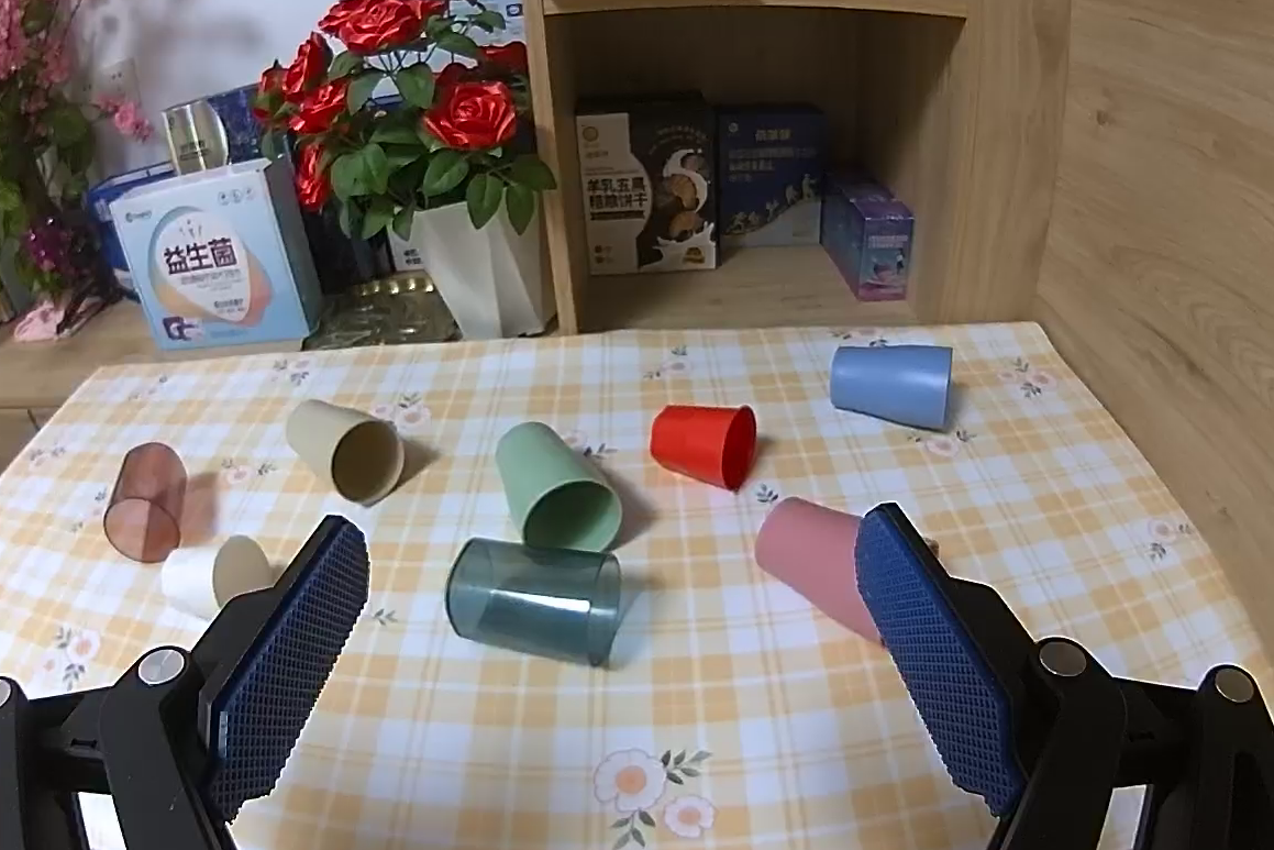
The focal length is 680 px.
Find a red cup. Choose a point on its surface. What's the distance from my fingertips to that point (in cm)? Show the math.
Where the fingertips would meet: pixel (611, 534), depth ≈ 12.9 cm
Red cup: pixel (706, 444), depth ≈ 48.8 cm
Ahead = object depth - fingertip depth = 48.8 - 12.9 = 35.9 cm
Right of the fingertips ≈ 7.2 cm
Down from the fingertips ≈ 3.4 cm
Distance = √(ahead² + right² + down²) = √(35.9² + 7.2² + 3.4²) = 36.8 cm
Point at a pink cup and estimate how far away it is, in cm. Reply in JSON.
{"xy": [810, 569], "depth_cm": 38.6}
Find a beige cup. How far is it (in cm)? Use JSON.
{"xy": [349, 453], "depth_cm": 53.7}
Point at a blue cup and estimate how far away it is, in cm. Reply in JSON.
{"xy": [893, 384], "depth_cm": 53.9}
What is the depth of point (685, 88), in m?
0.912
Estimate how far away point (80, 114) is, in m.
0.873
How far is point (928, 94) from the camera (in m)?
0.658
